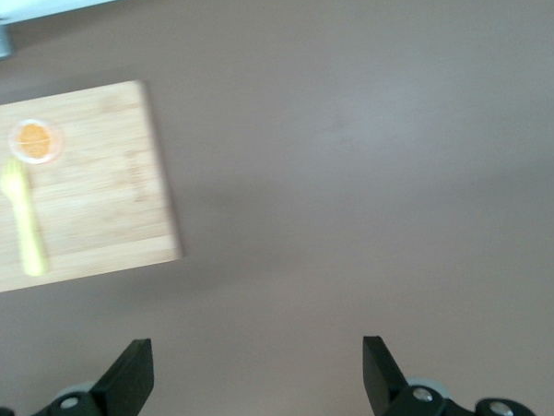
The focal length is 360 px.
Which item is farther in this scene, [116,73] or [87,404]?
[116,73]

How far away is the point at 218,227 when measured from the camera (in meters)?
0.484

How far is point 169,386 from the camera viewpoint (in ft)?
1.671

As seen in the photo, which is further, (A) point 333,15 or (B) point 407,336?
(B) point 407,336

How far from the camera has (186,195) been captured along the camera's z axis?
47.9 centimetres

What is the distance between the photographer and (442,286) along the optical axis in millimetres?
493

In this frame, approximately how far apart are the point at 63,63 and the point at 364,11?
0.393m

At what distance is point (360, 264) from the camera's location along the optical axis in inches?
19.28

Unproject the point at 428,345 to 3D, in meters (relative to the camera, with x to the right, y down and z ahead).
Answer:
(0.217, 0.197, 0.503)

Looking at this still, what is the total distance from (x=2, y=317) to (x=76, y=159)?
252 millimetres

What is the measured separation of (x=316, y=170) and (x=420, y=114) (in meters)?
0.155

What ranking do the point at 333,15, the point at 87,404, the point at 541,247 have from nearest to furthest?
1. the point at 87,404
2. the point at 333,15
3. the point at 541,247

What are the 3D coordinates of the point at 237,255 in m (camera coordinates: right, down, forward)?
(-0.054, 0.064, 0.489)

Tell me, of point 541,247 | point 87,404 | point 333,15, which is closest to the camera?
point 87,404

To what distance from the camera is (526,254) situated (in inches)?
19.20

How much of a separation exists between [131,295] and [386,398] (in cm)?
45.2

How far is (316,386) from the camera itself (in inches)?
20.06

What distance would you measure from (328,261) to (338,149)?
15.2 centimetres

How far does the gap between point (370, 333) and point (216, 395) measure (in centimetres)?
23.9

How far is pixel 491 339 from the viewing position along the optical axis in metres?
0.502

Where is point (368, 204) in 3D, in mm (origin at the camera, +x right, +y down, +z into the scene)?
(123, -5, 481)

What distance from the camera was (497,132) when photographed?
1.540 ft

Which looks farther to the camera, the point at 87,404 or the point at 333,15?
the point at 333,15
